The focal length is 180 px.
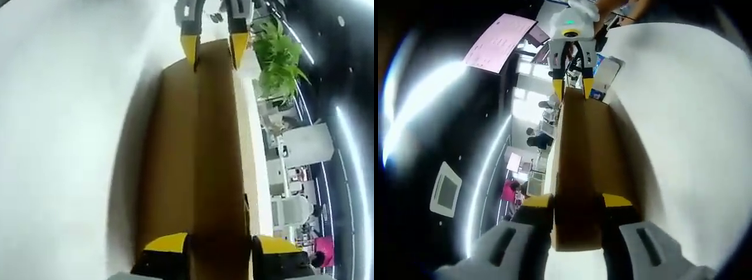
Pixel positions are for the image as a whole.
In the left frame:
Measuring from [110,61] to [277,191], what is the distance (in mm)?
3069

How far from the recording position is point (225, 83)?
6.19 inches

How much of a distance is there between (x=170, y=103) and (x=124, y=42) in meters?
0.115

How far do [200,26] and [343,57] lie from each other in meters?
3.807

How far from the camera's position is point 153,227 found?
0.441ft

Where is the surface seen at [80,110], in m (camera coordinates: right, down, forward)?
(-0.099, -0.029, 0.139)

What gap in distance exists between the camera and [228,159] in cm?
11.9

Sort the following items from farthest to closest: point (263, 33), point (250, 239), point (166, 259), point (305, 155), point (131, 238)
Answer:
point (305, 155) → point (263, 33) → point (131, 238) → point (250, 239) → point (166, 259)

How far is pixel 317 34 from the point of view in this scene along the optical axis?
2676 mm

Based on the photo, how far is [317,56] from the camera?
3038 mm

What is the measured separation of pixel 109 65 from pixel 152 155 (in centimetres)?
11.8

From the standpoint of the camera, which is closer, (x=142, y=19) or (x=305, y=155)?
(x=142, y=19)

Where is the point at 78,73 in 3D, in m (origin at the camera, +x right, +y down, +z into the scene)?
(-0.110, -0.068, 0.139)

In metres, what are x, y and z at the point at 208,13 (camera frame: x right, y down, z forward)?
(0.071, -0.604, 0.663)

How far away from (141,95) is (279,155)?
3.267 meters

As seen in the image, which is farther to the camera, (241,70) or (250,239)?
(241,70)

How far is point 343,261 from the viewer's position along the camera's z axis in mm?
2218

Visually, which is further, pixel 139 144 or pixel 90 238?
pixel 139 144

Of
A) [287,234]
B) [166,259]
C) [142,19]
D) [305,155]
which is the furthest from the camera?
[305,155]

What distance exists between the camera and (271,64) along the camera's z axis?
21.22 inches

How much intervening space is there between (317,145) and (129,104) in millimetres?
4850

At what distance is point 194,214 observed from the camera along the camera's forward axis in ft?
0.371

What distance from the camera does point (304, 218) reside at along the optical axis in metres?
1.796
